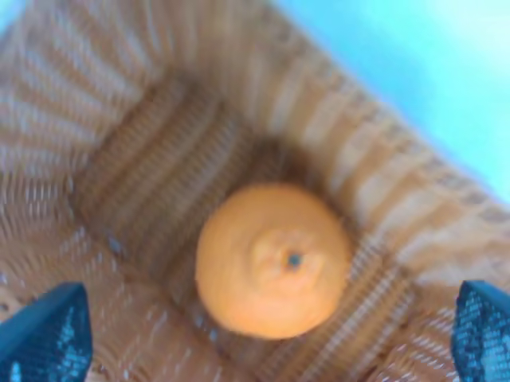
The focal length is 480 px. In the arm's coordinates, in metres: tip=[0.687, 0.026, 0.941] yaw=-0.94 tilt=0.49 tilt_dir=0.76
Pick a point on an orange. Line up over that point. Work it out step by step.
Orange: at (275, 259)
Going straight down, the gripper lands at: (270, 271)
Offset right in the picture ≈ 0.003 m
Offset up in the picture ≈ 0.006 m
Picture right, in the arm's axes = (cos(yaw), sin(yaw)) = (cos(-0.94), sin(-0.94)) = (0.590, -0.808)
Picture up, in the arm's axes = (-sin(yaw), cos(yaw)) = (0.808, 0.590)
Move = offset right × picture right + offset up × picture up = 0.003 × (0.590, -0.808) + 0.006 × (0.808, 0.590) = (0.007, 0.001) m
Target = tip + move = (0.687, 0.026) + (0.007, 0.001) = (0.694, 0.027) m
Distance to move = √(0.007² + 0.001²) = 0.007 m
Already lined up (within 0.02 m)? 0.007 < 0.02, so yes
